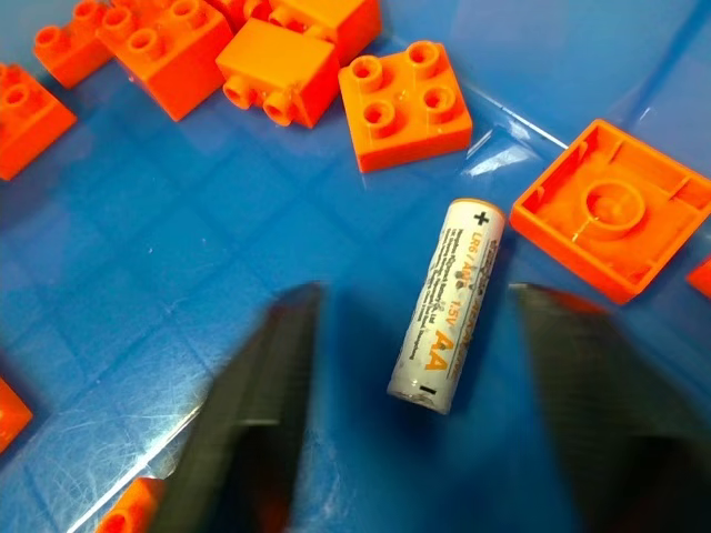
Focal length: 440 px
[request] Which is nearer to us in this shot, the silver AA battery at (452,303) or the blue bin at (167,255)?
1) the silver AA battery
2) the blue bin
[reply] 1
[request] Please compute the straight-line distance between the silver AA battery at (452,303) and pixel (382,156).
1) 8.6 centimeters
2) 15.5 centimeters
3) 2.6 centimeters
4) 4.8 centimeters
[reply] 4
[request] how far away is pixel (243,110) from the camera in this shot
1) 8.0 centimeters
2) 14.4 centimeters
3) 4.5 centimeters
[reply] 2
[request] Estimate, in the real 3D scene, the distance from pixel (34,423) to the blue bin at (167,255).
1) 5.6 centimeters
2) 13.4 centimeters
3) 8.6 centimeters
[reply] 1
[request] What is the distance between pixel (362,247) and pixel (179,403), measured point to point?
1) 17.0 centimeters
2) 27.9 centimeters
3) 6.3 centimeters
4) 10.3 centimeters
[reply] 3
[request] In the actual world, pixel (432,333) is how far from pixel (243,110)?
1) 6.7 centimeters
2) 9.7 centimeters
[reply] 2
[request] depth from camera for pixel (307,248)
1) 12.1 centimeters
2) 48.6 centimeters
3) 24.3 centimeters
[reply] 1
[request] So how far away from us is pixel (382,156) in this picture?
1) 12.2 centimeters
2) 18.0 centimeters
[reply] 1
